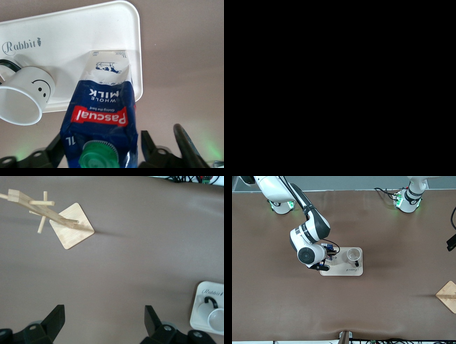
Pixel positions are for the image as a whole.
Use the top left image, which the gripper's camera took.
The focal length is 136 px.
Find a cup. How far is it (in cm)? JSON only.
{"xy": [24, 101], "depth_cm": 28.0}
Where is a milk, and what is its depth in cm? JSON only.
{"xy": [102, 116], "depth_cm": 13.6}
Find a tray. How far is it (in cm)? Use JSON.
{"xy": [70, 35], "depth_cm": 25.3}
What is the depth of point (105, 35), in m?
0.253
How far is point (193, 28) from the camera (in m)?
0.247
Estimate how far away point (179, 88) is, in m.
0.321
